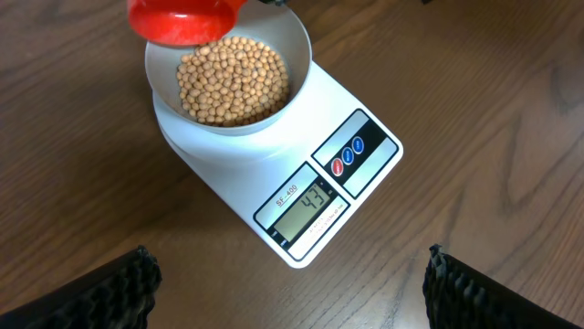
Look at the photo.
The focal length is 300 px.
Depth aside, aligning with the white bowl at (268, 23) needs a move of 2.2 centimeters to the left and 6.9 centimeters up.
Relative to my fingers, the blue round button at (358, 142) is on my right.
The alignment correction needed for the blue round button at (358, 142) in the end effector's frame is 5.8 centimeters to the right and 3.0 centimeters down.
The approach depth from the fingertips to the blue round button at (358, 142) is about 18.4 centimeters.
